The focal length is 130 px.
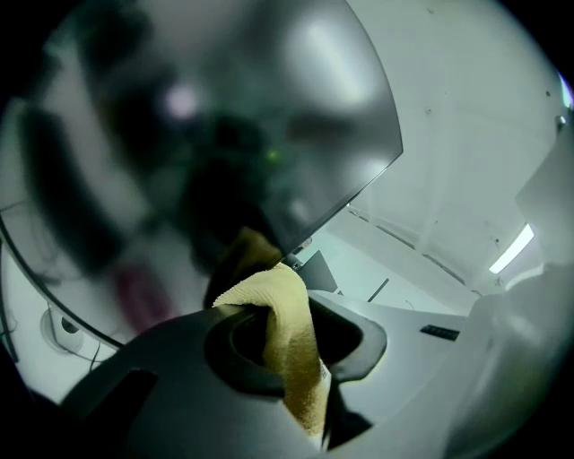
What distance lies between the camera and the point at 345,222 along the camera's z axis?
4.00 metres

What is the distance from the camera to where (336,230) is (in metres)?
3.91

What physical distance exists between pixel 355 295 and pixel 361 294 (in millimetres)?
137

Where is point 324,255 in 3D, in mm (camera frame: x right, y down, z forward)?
(960, 773, 3523)

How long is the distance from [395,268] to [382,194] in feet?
5.77

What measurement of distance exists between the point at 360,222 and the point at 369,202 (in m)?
0.75

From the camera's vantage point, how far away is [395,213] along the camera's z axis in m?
2.77

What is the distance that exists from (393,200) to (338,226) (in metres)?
1.75

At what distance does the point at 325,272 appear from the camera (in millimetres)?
856

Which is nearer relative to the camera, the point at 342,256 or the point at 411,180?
the point at 411,180

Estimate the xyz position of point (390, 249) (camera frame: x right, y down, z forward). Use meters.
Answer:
(2.559, 0.586, 2.896)

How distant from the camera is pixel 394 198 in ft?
8.33

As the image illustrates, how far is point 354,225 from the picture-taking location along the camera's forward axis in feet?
12.50

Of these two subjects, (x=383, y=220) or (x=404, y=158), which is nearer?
(x=404, y=158)

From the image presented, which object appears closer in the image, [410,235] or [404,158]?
[404,158]

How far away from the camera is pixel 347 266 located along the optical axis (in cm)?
307.6

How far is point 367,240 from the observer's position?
3.33 metres

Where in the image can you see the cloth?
(289,332)
